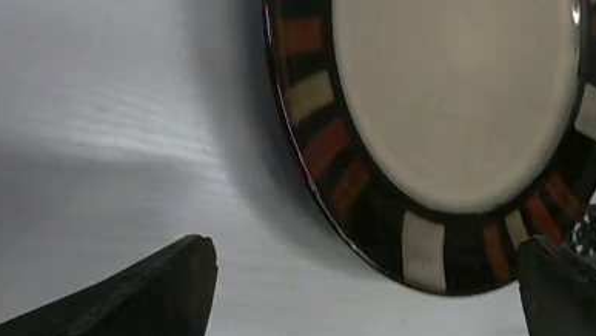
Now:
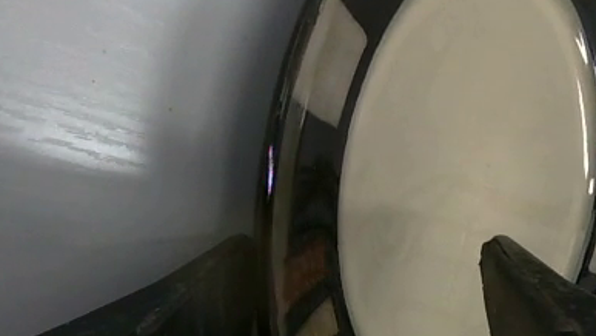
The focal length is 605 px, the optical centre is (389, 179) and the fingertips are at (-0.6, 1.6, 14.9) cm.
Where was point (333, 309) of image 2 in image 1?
[330, 81]
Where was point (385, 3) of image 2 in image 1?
out of view
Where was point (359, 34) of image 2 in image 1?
out of view
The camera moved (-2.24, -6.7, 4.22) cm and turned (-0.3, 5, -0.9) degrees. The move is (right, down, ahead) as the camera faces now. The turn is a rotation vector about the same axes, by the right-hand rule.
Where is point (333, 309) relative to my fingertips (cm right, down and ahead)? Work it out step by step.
In image 1: (330, 81)
Lens distortion: small
With the camera's turn undone = (330, 81) rotated by (0.3, -5, 0.9) degrees = (278, 75)
Parallax in y = 75 - 309 = -234 px
Pixels from centre = 75 - 179 = -104 px
Depth = (focal length × move down - pixels from centre × move ahead) / parallax = (605 × (-6.7) - (-104) × 4.22) / (-234) = (-4053.5 - (-438.88)) / (-234) = -3614.62 / (-234) = 15.4 cm
Right of the camera = (x - centre x) × depth / focal length = (333 - 389) × 15.4 / 605 = -1.4 cm
Down from the camera = (y - centre y) × depth / focal length = (309 - 179) × 15.4 / 605 = 3.3 cm
Offset = (right, down, depth) - fingertips = (-1.4, 3.3, 15.4) - (-0.6, 1.6, 14.9) = (-0.8, 1.7, 0.5) cm
Between the fingers? maybe
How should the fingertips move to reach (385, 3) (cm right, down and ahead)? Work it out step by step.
In image 1: out of view, so can't triangulate
Depth by eye ≈ 15.1 cm
Right of the camera = (x - centre x) × depth / focal length = (385 - 389) × 15.1 / 605 = -0.1 cm
Down from the camera = (y - centre y) × depth / focal length = (3 - 179) × 15.1 / 605 = -4.4 cm
Offset = (right, down, depth) - fingertips = (-0.1, -4.4, 15.1) - (-0.6, 1.6, 14.9) = (0.5, -6.0, 0.2) cm
Between the fingers? no
